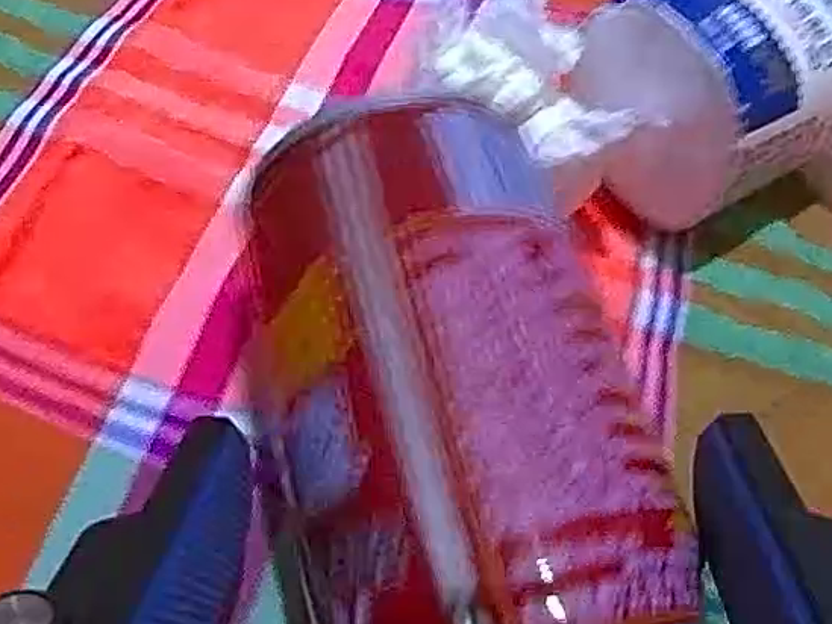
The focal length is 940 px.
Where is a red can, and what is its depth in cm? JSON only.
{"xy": [493, 541], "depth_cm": 9.8}
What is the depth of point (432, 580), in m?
0.097
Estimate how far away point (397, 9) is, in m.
0.236
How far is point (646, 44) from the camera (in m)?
0.175
